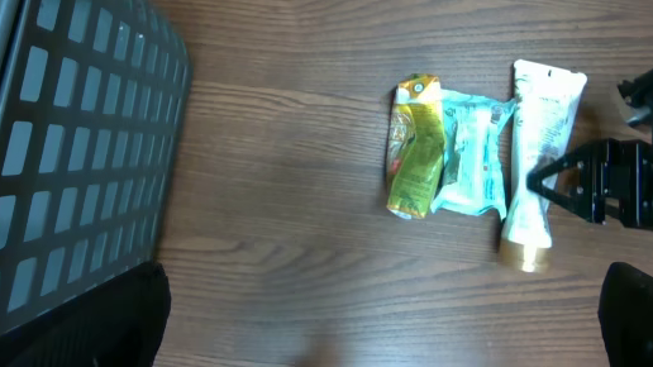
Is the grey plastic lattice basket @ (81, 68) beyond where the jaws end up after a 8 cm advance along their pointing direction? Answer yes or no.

yes

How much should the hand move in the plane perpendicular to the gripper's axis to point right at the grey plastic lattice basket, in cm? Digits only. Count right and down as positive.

[-16.6, -0.7]

